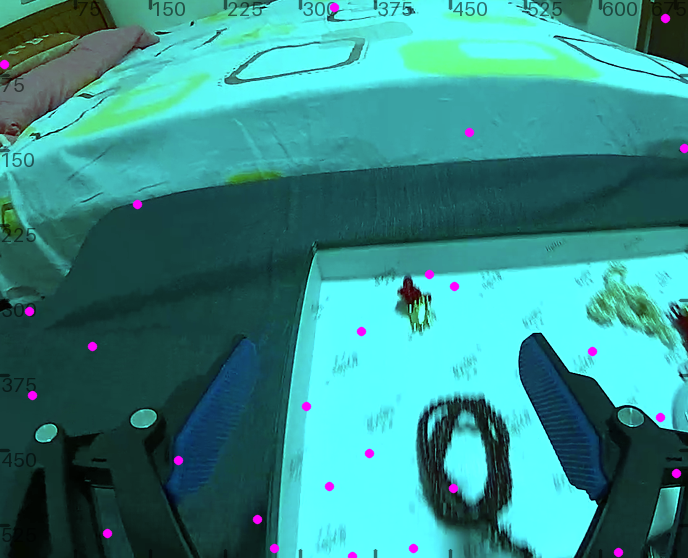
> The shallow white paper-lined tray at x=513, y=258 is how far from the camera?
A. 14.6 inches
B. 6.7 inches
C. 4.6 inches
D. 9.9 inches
D.
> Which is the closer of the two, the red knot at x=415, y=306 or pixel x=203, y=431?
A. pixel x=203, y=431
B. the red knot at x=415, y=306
A.
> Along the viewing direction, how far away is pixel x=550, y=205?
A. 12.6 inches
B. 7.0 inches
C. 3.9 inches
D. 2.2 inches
A.
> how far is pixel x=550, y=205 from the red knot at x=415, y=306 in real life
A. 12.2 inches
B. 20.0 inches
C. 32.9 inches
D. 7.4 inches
D.
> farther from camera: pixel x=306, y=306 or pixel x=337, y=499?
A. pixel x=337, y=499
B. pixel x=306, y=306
B.
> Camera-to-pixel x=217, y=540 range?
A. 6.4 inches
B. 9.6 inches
A.
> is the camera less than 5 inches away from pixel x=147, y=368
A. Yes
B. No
B.
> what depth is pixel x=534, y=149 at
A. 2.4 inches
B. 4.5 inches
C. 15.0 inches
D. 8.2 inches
C.
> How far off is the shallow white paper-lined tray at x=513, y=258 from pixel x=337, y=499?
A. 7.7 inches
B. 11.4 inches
A.
